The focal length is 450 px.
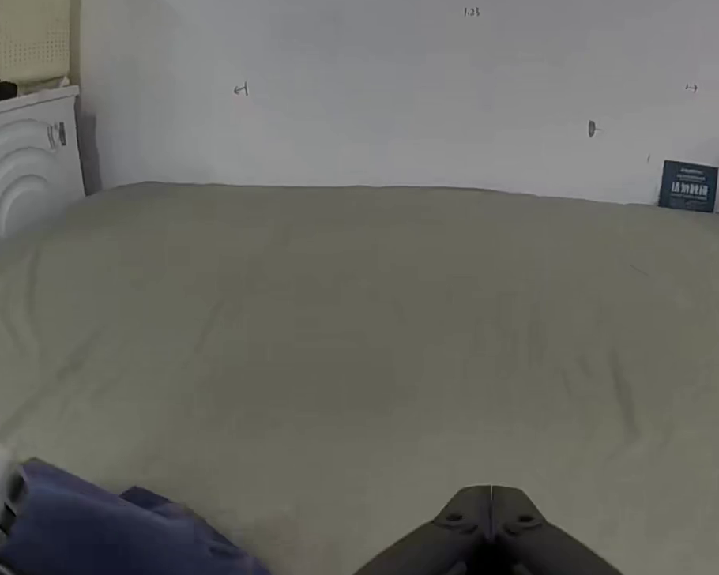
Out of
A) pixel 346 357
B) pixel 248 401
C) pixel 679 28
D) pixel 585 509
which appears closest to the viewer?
pixel 585 509

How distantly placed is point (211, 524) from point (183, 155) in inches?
51.32

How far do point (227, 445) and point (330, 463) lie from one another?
3.46 inches

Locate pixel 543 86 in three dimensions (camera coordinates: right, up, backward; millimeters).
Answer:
(441, 521, -1000)

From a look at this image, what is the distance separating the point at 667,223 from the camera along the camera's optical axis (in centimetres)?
79.3

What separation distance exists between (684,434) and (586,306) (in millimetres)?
227

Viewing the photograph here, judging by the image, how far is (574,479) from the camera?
0.276m

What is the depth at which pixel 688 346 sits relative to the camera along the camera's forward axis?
0.393 metres

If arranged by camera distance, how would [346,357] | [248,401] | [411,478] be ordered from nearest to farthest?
[411,478]
[248,401]
[346,357]

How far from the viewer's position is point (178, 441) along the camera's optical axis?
0.350 m

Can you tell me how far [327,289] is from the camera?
57.8 cm

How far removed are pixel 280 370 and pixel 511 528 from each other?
0.368 metres

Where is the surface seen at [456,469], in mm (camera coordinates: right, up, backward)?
(65, -132, -303)

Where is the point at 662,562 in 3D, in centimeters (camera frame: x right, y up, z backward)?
(17.6, -17.8, -19.9)

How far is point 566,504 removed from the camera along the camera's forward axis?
25.9 centimetres

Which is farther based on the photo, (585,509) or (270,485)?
(270,485)

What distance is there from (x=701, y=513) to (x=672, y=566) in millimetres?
53

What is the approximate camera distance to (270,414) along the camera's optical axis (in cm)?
37.5

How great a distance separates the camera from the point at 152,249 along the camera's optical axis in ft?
2.507

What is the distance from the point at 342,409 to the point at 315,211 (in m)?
0.626

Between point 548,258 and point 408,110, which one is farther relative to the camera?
point 408,110

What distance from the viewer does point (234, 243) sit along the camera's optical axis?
76.1 centimetres
